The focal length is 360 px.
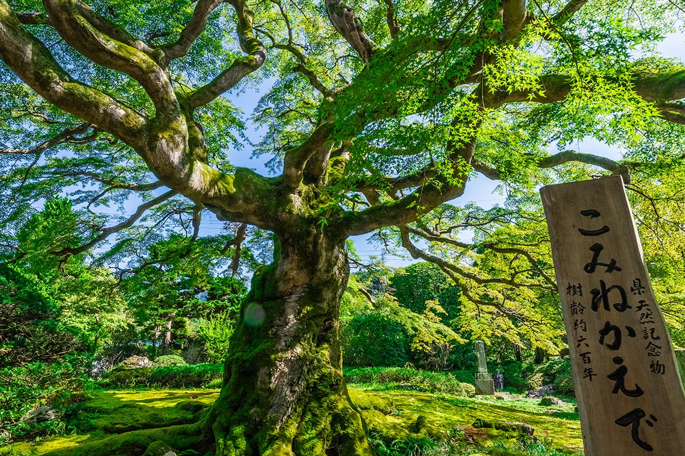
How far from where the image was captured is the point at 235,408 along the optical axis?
439cm

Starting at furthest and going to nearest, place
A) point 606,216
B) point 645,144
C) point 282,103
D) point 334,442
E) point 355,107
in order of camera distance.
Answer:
point 282,103 → point 645,144 → point 334,442 → point 355,107 → point 606,216

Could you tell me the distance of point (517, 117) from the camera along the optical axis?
6.16 metres

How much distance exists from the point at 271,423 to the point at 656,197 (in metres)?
6.26

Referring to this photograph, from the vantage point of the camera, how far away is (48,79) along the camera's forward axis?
2763 mm

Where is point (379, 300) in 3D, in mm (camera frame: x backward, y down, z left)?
(-9946, 1939, -963)

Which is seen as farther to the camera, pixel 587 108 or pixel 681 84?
pixel 681 84

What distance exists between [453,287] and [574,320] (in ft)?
66.3

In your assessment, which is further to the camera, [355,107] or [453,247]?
[453,247]

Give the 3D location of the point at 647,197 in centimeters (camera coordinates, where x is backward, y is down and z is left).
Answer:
(-533, -46, -434)

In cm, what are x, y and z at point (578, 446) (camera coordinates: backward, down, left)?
(-553, 319, -343)

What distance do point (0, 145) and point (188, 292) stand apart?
820cm

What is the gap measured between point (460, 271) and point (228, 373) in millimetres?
4142

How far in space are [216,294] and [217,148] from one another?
20.1 feet

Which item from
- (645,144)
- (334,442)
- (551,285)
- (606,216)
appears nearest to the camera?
(606,216)

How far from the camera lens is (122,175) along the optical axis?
6.88m

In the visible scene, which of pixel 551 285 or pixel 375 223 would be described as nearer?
pixel 375 223

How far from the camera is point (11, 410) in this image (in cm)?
439

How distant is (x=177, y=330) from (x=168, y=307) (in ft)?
11.5

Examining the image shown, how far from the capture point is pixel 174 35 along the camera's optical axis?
631 cm

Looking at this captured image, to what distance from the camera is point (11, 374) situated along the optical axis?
432cm

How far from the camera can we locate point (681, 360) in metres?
6.21

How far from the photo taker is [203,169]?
409 cm
